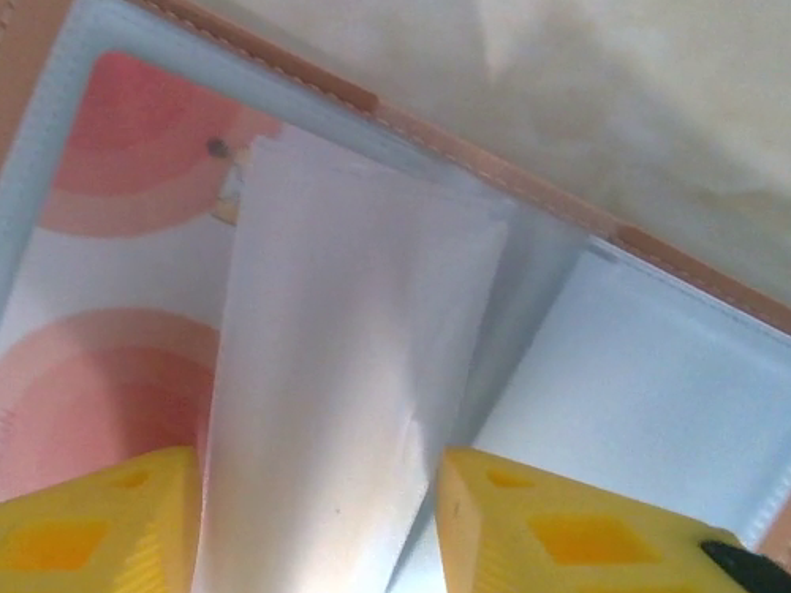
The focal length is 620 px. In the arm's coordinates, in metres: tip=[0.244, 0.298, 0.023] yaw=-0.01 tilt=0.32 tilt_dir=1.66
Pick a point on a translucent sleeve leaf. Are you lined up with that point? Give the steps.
Translucent sleeve leaf: pixel (348, 364)
Spot straight below the gripper: (320, 478)
Gap right in the image ≈ 0.004 m
Gap up in the image ≈ 0.019 m
Image right, in the arm's axes = (cos(yaw), sin(yaw)) = (cos(-0.01), sin(-0.01)) = (1.000, -0.010)
Image up, in the arm's axes = (-sin(yaw), cos(yaw)) = (0.010, 1.000)
Move = gap right × image right + gap up × image up = 0.004 × (1.000, -0.010) + 0.019 × (0.010, 1.000) = (0.004, 0.019) m
New position = tip + move = (0.244, 0.298) + (0.004, 0.019) = (0.248, 0.317) m
Distance to move = √(0.004² + 0.019²) = 0.019 m
Lined up (within 0.02 m)? 0.019 < 0.02, so yes
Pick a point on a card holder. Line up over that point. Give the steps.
Card holder: pixel (665, 380)
Spot straight below the gripper: (320, 478)
Gap right in the image ≈ 0.055 m
Gap up in the image ≈ 0.013 m
Image right, in the arm's axes = (cos(yaw), sin(yaw)) = (cos(-0.01), sin(-0.01)) = (1.000, -0.010)
Image up, in the arm's axes = (-sin(yaw), cos(yaw)) = (0.010, 1.000)
Move = gap right × image right + gap up × image up = 0.055 × (1.000, -0.010) + 0.013 × (0.010, 1.000) = (0.055, 0.012) m
New position = tip + move = (0.244, 0.298) + (0.055, 0.012) = (0.299, 0.310) m
Distance to move = √(0.055² + 0.012²) = 0.056 m
Lined up already (within 0.02 m)? 0.056 ≥ 0.02, so no
